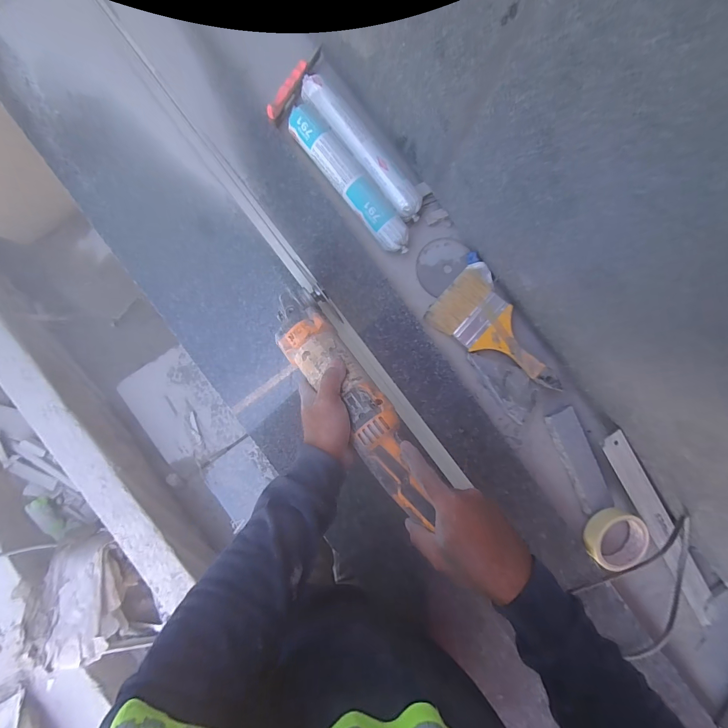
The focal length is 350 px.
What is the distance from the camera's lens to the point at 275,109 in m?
0.54

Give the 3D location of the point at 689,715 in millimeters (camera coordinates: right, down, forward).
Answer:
(489, 528, 521)

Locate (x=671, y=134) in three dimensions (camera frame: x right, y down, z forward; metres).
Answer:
(0.230, -0.171, 0.259)

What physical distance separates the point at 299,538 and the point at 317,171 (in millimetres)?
515

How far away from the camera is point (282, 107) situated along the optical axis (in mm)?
546

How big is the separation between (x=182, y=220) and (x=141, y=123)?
0.545 feet

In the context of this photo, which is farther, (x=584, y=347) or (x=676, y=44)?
(x=584, y=347)

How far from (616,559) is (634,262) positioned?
48.7 cm

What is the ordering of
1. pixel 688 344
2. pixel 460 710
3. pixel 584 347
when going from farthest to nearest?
1. pixel 584 347
2. pixel 688 344
3. pixel 460 710

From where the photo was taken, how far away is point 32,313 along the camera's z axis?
1.12 metres

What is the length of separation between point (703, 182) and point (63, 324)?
1.58 metres

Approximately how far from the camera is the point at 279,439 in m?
0.52

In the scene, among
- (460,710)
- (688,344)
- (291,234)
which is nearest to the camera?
(460,710)

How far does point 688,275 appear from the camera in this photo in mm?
306

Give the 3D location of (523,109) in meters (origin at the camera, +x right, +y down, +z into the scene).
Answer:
(0.158, -0.251, 0.343)

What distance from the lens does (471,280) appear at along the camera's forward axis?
1.774 feet

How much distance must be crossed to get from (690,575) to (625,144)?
2.134ft

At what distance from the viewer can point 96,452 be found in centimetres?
101.5

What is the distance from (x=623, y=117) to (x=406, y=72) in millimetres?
287

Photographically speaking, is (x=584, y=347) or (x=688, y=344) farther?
(x=584, y=347)

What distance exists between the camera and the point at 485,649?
0.51 metres

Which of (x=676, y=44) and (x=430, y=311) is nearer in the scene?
(x=676, y=44)

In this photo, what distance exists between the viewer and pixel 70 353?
117.4cm
